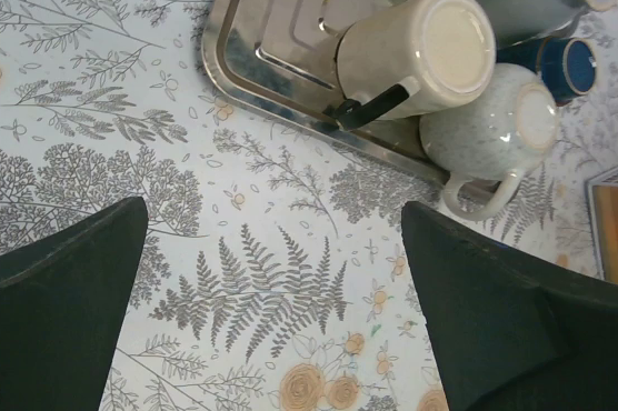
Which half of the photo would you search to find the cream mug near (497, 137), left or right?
right
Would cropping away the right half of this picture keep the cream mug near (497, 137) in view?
no
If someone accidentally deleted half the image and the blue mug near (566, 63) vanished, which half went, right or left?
right
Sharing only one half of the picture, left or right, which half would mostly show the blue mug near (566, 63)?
right
